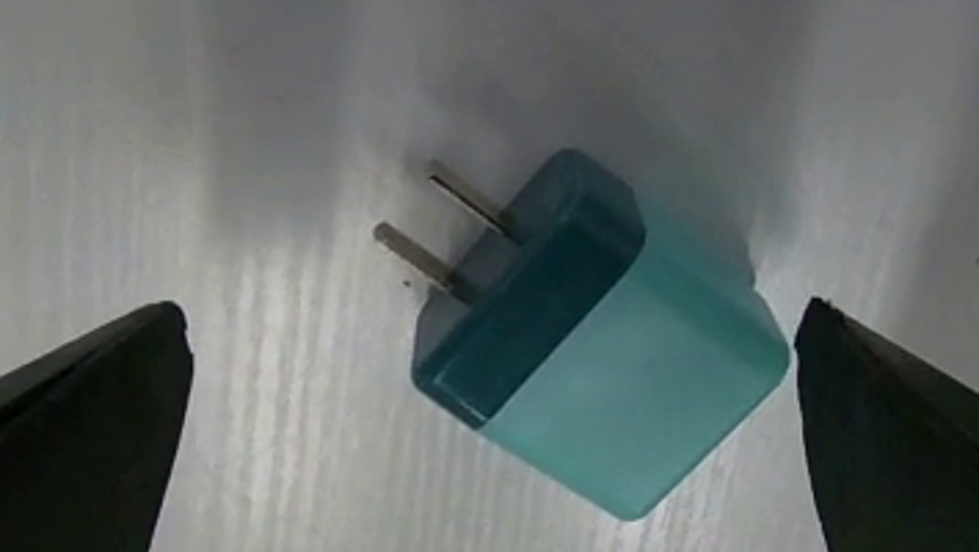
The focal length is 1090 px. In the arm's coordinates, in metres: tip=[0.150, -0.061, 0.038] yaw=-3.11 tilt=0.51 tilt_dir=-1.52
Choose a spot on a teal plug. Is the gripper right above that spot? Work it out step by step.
Teal plug: at (594, 335)
Spot straight below the gripper: (490, 319)
Error right in the picture ≈ 0.015 m
Error up in the picture ≈ -0.002 m
Picture right, in the arm's axes = (cos(yaw), sin(yaw)) = (cos(-3.11), sin(-3.11)) = (-1.000, -0.032)
Picture up, in the arm's axes = (-sin(yaw), cos(yaw)) = (0.032, -1.000)
Move = error right × picture right + error up × picture up = 0.015 × (-1.000, -0.032) + (-0.002) × (0.032, -1.000) = (-0.015, 0.002) m
Goal = tip + move = (0.150, -0.061) + (-0.015, 0.002) = (0.135, -0.059) m
Distance to move = √((-0.015)² + 0.002²) = 0.015 m
Lined up (within 0.02 m)? 0.015 < 0.02, so yes
